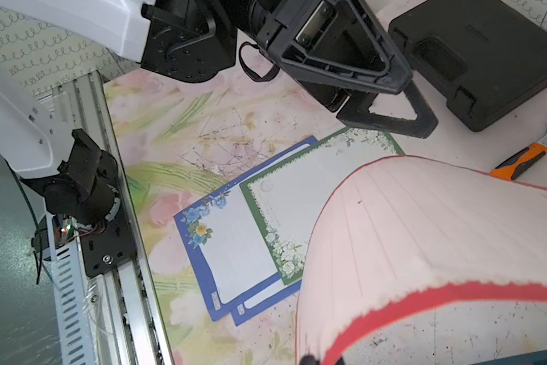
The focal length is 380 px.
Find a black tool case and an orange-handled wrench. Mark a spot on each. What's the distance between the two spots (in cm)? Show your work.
Black tool case: pixel (484, 56), depth ≈ 59.5 cm
Orange-handled wrench: pixel (535, 152), depth ≈ 55.7 cm
Offset in the image plane ≈ 15.1 cm
Depth offset = 59.5 - 55.7 = 3.8 cm
Distance = √(offset in the image plane² + depth offset²) = √(15.1² + 3.8²) = 15.6 cm
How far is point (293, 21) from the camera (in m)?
0.240
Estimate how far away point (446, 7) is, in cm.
66.0
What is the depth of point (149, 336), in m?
0.497
